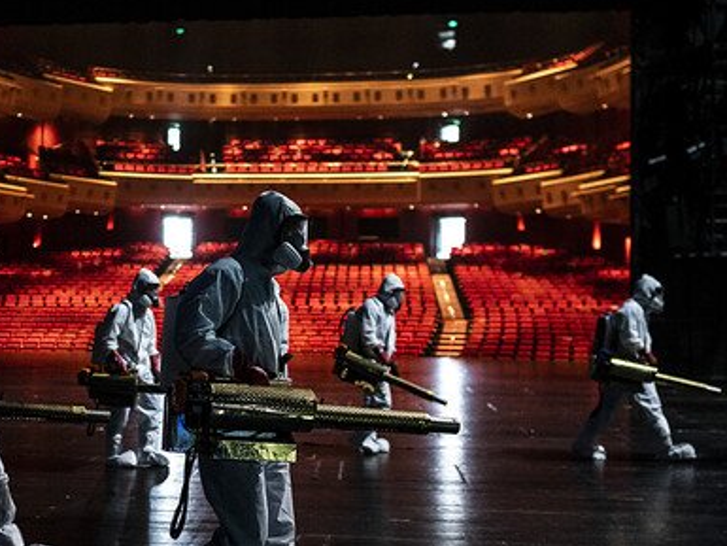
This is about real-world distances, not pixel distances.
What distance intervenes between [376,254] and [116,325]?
1153 inches

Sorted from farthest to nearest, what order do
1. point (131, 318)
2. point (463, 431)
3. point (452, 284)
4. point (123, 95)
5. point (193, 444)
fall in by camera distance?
point (123, 95) → point (452, 284) → point (463, 431) → point (131, 318) → point (193, 444)

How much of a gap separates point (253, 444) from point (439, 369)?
16034 millimetres

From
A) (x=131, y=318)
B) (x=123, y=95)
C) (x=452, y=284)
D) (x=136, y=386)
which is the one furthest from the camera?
(x=123, y=95)

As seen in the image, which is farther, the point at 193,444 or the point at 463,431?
the point at 463,431

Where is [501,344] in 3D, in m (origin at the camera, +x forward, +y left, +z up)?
(23.74, -3.16, -1.66)

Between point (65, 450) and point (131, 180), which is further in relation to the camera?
point (131, 180)

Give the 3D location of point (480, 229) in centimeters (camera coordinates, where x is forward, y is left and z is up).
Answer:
(3998, -452, 169)

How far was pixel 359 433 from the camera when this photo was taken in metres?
8.87

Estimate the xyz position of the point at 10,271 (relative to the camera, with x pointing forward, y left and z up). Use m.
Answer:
(30.84, 11.15, 0.07)

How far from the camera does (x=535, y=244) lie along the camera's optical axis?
125ft

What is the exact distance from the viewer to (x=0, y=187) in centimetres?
3031

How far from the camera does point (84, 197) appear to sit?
35621 mm

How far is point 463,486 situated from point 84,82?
3223 cm

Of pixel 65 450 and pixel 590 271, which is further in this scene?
pixel 590 271

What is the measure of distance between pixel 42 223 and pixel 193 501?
104 ft

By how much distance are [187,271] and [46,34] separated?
423 inches

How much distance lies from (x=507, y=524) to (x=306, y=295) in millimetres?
22352

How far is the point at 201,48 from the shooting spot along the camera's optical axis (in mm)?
40669

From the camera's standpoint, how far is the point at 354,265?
34.4 metres

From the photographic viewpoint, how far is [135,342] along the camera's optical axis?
25.8 ft

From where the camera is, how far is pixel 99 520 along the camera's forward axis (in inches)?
219

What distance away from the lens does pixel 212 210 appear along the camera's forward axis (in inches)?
1568
